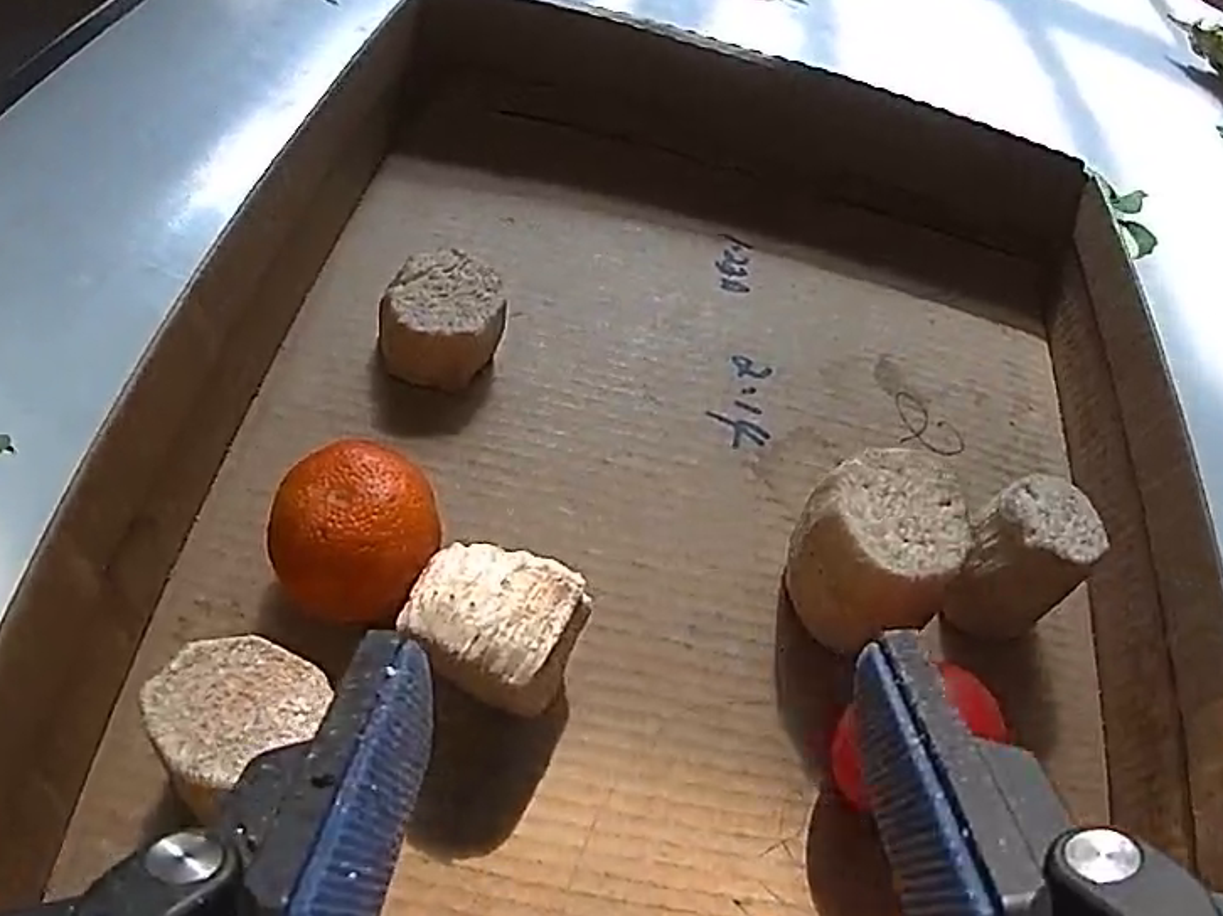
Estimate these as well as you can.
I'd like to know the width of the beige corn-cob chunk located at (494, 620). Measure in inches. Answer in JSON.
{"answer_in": 1.1}
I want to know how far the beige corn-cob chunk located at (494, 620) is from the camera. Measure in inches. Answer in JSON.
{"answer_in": 6.1}
